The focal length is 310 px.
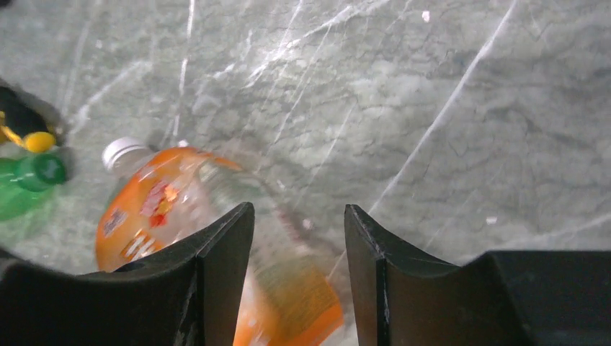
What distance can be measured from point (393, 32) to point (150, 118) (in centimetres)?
18.7

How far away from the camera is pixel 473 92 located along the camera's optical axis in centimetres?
15.2

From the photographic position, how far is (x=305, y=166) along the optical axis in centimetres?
18.9

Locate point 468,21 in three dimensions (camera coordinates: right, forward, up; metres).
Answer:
(0.077, 0.152, 0.074)

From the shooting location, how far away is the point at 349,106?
0.177 m

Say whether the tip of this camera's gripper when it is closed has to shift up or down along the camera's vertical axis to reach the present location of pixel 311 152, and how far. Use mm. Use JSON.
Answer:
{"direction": "up", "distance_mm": 30}

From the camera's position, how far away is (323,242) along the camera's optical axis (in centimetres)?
18.6

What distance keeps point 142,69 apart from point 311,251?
0.633 ft

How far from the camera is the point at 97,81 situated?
266 millimetres

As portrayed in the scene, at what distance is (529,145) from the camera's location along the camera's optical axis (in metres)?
0.143

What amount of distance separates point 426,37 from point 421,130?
1.88 inches

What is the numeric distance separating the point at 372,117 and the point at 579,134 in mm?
93

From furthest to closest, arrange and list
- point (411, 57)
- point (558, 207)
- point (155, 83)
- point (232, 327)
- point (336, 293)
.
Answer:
point (155, 83) → point (336, 293) → point (411, 57) → point (558, 207) → point (232, 327)

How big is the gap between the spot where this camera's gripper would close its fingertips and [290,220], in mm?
47

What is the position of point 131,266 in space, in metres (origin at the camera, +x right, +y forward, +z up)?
(-0.043, 0.074, -0.023)

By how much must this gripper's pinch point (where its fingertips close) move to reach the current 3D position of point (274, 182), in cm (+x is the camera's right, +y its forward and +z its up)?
(-1.7, 4.9, 1.2)

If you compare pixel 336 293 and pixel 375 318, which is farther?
pixel 336 293

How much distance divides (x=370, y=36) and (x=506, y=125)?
83 millimetres

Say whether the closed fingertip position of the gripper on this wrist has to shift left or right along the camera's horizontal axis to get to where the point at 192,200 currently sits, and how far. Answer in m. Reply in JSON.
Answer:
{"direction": "left", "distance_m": 0.060}

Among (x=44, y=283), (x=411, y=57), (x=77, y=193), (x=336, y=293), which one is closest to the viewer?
(x=44, y=283)

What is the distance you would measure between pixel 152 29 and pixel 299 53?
131 mm

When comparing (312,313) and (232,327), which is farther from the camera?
(312,313)

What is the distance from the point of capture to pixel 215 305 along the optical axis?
0.091 meters

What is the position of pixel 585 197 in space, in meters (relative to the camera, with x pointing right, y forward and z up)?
(0.120, 0.136, -0.011)

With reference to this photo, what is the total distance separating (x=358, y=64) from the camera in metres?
0.175

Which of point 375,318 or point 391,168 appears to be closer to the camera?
point 375,318

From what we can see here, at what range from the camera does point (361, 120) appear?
175 millimetres
